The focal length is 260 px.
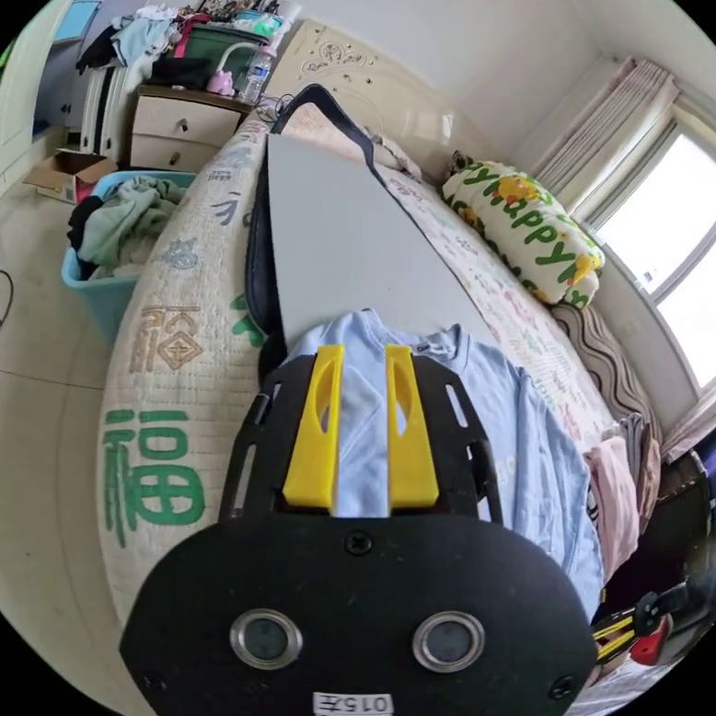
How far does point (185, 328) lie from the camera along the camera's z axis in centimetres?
23.0

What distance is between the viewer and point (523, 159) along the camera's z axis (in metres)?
1.504

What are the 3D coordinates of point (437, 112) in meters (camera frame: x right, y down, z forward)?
(0.558, -1.717, 1.245)

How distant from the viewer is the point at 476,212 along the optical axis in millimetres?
1284

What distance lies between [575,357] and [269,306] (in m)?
1.416

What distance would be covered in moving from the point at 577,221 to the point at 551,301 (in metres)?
0.895

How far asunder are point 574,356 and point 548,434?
37.93 inches

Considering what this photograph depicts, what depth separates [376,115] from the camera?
1.201m

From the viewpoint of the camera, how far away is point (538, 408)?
41.7 centimetres

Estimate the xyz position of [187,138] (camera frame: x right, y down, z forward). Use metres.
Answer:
(-0.813, -0.999, 0.762)

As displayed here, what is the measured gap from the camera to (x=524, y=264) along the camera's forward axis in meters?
1.161

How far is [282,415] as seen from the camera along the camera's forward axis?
85 mm

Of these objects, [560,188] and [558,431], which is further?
[560,188]

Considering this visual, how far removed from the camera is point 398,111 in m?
1.206

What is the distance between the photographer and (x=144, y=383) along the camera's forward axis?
0.609 feet

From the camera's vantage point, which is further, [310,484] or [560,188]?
[560,188]

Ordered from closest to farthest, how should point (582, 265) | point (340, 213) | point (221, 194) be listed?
point (221, 194) < point (340, 213) < point (582, 265)

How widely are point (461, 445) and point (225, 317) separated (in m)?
0.265

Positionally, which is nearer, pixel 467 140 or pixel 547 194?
pixel 547 194

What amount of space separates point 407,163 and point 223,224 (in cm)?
132.2

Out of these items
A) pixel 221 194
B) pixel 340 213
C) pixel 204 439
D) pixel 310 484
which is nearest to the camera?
pixel 310 484

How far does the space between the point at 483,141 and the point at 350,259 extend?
216.3cm

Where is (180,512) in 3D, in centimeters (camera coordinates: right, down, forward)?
(-13.0, 11.5, 14.5)
